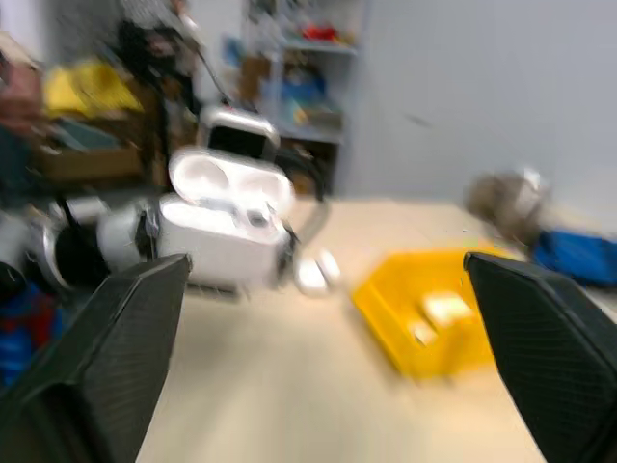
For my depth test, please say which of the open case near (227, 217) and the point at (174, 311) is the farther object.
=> open case near (227, 217)
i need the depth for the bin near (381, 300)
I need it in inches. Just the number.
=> 15.3
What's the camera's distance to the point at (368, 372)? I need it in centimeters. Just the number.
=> 34.7
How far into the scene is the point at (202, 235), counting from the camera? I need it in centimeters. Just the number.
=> 19.5
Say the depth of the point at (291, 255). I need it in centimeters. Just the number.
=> 24.7
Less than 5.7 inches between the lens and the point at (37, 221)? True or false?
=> False.
